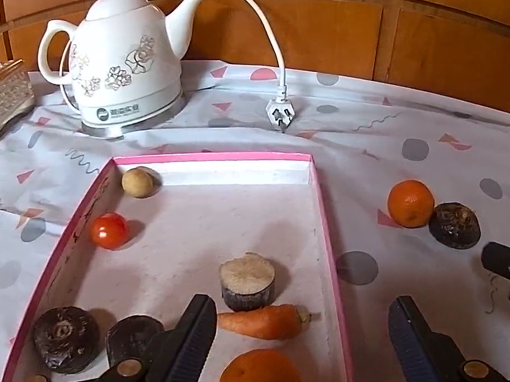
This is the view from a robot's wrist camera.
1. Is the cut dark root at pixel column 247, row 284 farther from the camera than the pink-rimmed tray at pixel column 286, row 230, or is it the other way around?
The pink-rimmed tray
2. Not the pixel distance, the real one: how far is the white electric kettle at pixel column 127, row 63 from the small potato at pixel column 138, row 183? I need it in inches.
About 6.3 inches
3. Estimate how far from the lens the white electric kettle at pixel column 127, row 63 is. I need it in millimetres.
About 317 millimetres
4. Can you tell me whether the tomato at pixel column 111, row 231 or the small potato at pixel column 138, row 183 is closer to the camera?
The tomato
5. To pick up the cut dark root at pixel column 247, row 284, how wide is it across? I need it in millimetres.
About 32 millimetres
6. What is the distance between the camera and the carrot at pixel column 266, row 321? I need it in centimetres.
About 17.9 centimetres
